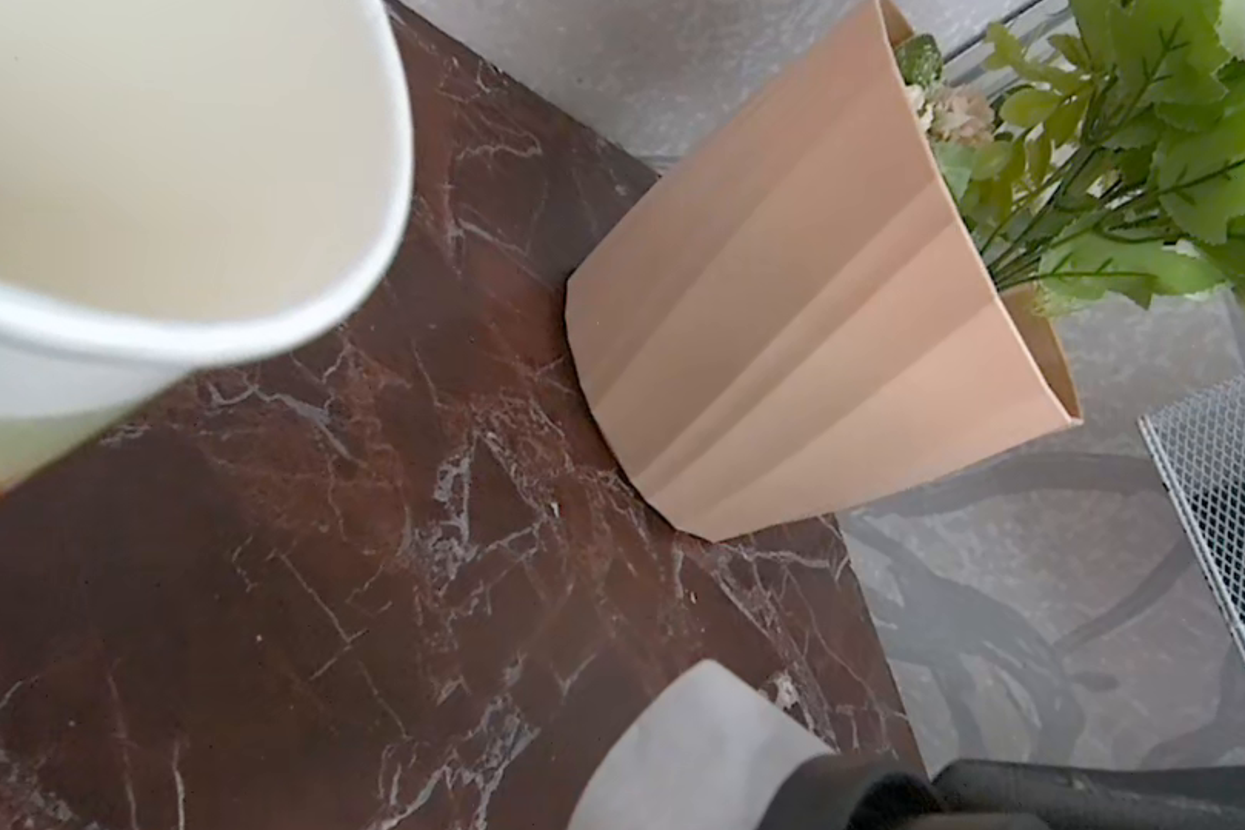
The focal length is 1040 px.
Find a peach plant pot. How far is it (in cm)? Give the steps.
Pixel: (804, 350)
Opposite edges: (588, 395), (959, 218)
Size in the image = √((959 - 588)² + (395 - 218)²) = 411 px
Real size ≈ 17.6 cm
Depth = focal length × real size / size in the image = 1040 × 17.6 / 411 = 44.5 cm
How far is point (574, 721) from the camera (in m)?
0.389
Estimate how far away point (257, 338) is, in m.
0.081
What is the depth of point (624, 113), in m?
0.661
